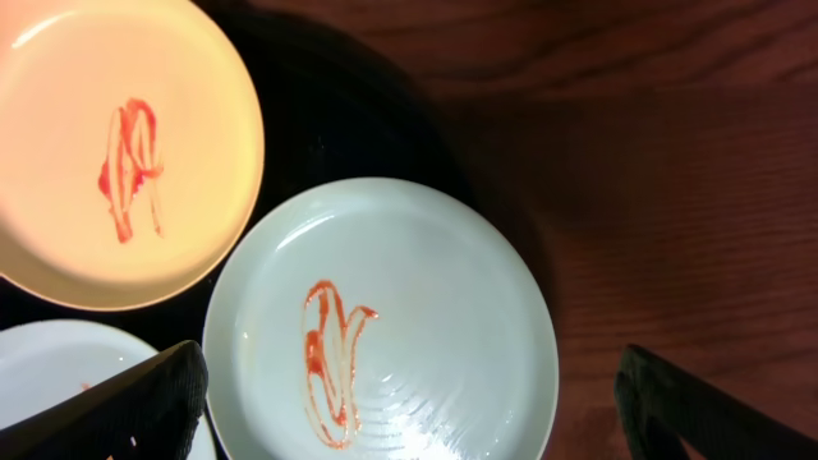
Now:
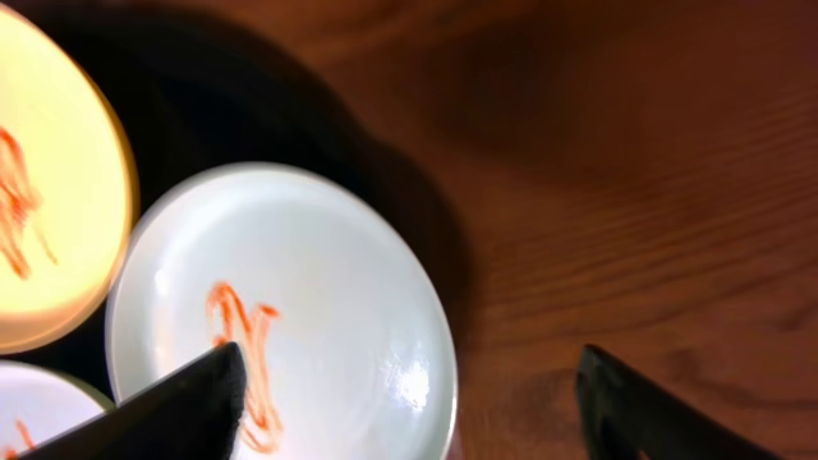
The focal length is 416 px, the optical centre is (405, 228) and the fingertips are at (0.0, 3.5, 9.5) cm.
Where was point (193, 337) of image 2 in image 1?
[285, 327]
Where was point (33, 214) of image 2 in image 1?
[150, 182]
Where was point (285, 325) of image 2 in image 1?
[380, 325]
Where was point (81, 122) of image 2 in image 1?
[221, 109]
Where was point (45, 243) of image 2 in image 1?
[155, 214]
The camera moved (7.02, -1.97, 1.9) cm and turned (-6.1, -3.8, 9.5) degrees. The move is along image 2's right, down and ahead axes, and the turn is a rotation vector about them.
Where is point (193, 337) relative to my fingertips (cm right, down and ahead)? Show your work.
In image 1: (285, 327)
Lens distortion: small
Without the rotation = (285, 327) rotated by (6.1, 3.8, -9.5) degrees = (330, 296)
Shift in x = 330 - 193 = 137 px
Pixels from centre = 330 - 405 = -75 px
Depth = (focal length × move right - pixels from centre × move ahead) / shift = (416 × 7.02 - (-75) × 1.9) / 137 = (2920.32 - (-142.5)) / 137 = 3062.82 / 137 = 22.4 cm
Right of the camera = (x - centre x) × depth / focal length = (193 - 405) × 22.4 / 416 = -11.4 cm
Down from the camera = (y - centre y) × depth / focal length = (337 - 228) × 22.4 / 416 = 5.9 cm
Offset = (right, down, depth) - fingertips = (-11.4, 5.9, 22.4) - (0.0, 3.5, 9.5) = (-11.4, 2.4, 12.9) cm
Between the fingers? no
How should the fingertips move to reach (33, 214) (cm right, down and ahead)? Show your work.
In image 1: (150, 182)
Lens distortion: small
Without the rotation = (150, 182) rotated by (6.1, 3.8, -9.5) degrees = (176, 179)
Shift in x = 176 - 33 = 143 px
Pixels from centre = 176 - 405 = -229 px
Depth = (focal length × move right - pixels from centre × move ahead) / shift = (416 × 7.02 - (-229) × 1.9) / 143 = (2920.32 - (-435.1)) / 143 = 3355.42 / 143 = 23.5 cm
Right of the camera ≈ -21.3 cm
Down from the camera ≈ -0.8 cm
Offset = (right, down, depth) - fingertips = (-21.3, -0.8, 23.5) - (0.0, 3.5, 9.5) = (-21.3, -4.3, 14.0) cm
Between the fingers? no
